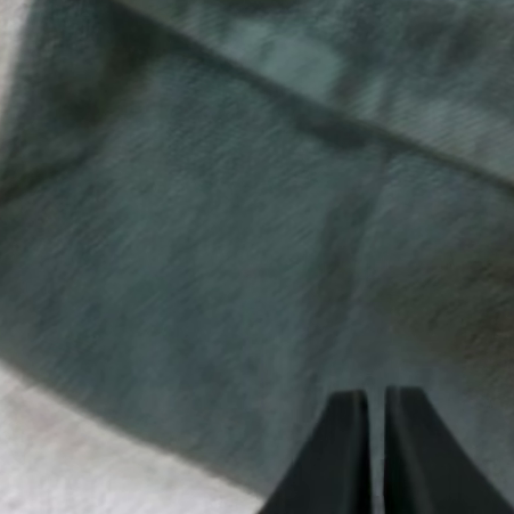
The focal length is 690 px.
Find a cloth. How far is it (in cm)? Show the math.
Location: (204, 252)
Opposite edges: (247, 484), (412, 141)
Span in the image = sqrt((412 - 247)**2 + (484 - 141)**2) = 381 px
Actual span ~ 14.8 cm
Depth = focal length * actual span / span in the image = 690 * 14.8 / 381 = 26.8 cm
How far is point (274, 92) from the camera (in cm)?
25.9
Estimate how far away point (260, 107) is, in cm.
26.1
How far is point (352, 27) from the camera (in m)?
0.25
